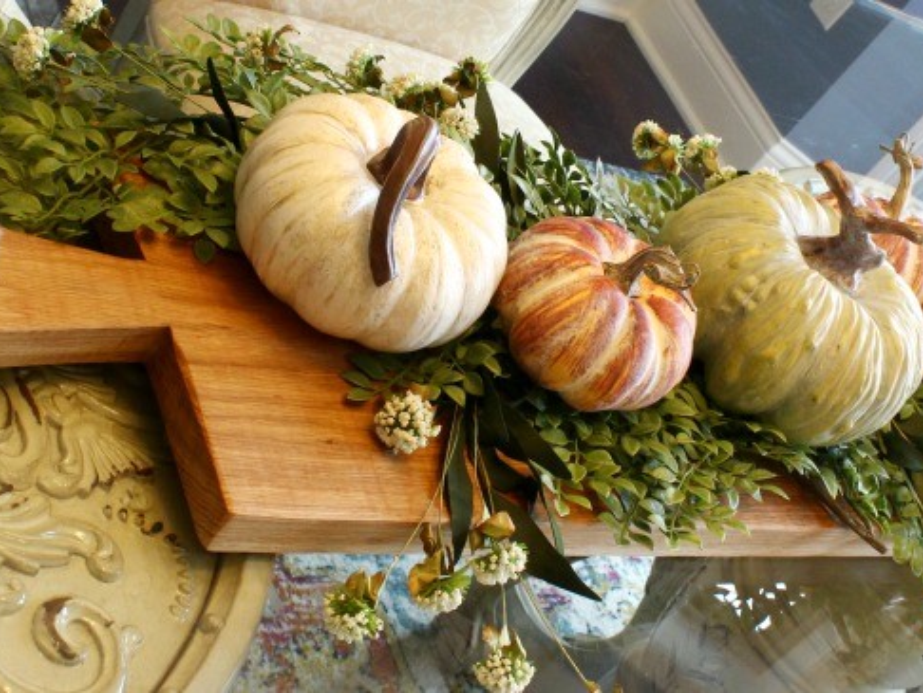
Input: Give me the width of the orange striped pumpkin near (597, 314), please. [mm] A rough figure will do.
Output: 104
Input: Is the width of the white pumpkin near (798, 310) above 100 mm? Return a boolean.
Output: True
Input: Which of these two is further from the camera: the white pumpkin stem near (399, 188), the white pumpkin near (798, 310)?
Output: white pumpkin
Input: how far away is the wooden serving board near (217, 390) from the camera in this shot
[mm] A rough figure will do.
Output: 683
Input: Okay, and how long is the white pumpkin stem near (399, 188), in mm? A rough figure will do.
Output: 75
